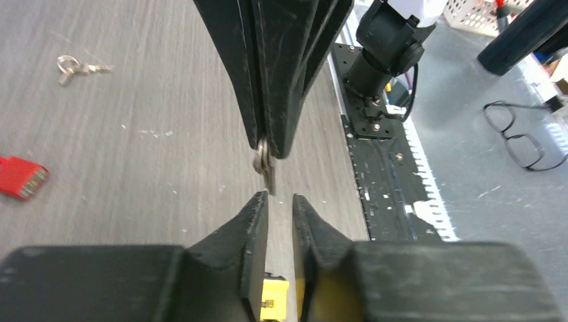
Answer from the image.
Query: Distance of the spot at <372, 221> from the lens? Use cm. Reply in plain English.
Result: The estimated depth of the spot at <372, 221> from the camera is 37.4 cm.
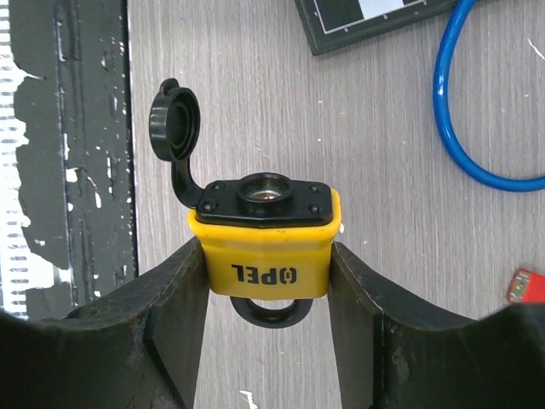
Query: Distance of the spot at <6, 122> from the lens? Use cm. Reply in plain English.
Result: The estimated depth of the spot at <6, 122> from the camera is 34.1 cm.
